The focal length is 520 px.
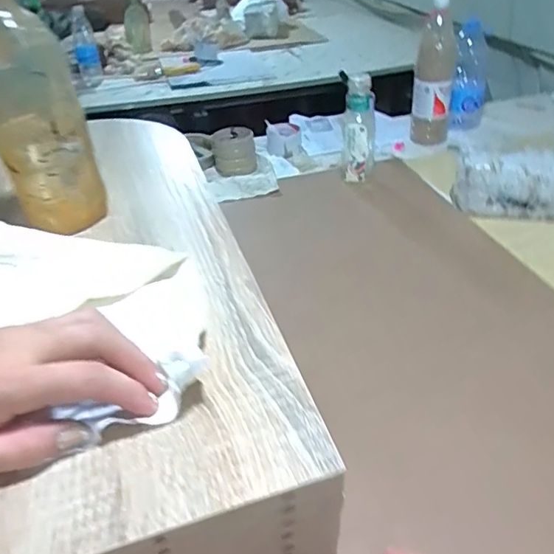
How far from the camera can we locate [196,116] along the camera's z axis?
71.77 inches

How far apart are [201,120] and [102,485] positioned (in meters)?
1.740

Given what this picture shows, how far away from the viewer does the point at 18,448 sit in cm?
26.8

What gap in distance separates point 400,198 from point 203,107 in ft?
3.292

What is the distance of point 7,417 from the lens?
0.879ft

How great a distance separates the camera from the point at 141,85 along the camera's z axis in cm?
177.8

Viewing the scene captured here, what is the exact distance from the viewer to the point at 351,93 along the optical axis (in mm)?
1016

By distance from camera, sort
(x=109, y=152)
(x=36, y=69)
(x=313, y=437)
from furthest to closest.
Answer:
(x=109, y=152) → (x=36, y=69) → (x=313, y=437)

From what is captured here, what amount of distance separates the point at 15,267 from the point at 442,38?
1147 mm

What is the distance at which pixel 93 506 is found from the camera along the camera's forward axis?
255 millimetres

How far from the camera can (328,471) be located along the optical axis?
26.2 centimetres

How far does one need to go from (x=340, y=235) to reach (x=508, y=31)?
1.258 meters

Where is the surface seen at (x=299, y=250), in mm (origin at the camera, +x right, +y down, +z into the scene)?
(44, -51, 1027)

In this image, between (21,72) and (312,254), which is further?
(312,254)

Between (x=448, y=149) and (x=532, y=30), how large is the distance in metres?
0.885

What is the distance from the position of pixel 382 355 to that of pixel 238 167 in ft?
2.108

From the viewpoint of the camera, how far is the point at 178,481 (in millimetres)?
264

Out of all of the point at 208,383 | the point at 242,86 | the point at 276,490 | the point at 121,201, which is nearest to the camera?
the point at 276,490

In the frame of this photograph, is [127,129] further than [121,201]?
Yes

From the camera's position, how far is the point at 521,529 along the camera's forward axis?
0.507 metres

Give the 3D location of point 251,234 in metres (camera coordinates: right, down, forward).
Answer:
(-0.049, -0.085, 1.064)

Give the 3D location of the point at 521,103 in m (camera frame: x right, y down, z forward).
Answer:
(0.691, -0.489, 1.473)

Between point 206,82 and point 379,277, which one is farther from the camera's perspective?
point 206,82
